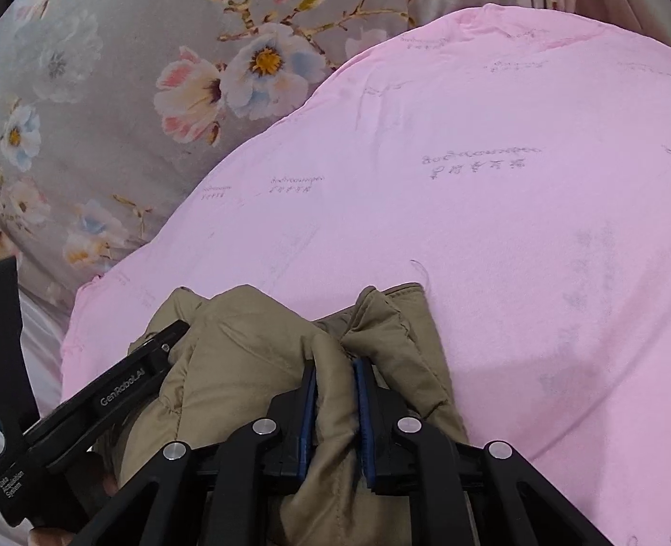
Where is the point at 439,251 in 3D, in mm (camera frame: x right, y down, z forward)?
(57, -12, 154)

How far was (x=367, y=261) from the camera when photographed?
0.597 feet

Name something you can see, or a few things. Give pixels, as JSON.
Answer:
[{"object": "floral fabric", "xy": [101, 119]}]

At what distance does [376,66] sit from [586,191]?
504mm

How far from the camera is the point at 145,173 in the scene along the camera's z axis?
55.9 centimetres

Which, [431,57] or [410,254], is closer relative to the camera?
[410,254]

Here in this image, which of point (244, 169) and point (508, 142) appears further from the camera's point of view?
point (244, 169)

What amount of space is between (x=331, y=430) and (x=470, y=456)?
0.042m

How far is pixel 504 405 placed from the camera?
0.089 metres

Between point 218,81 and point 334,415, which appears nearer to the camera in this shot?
point 334,415

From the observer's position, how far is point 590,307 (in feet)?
0.287

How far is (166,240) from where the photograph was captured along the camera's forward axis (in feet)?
1.853

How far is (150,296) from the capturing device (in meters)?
0.453

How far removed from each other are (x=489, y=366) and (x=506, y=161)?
141 mm

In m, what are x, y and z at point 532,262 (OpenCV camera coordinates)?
(0.092, -0.007, 0.117)

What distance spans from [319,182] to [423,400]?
0.251 metres

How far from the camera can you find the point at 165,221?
670 millimetres

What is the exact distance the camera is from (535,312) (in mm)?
103
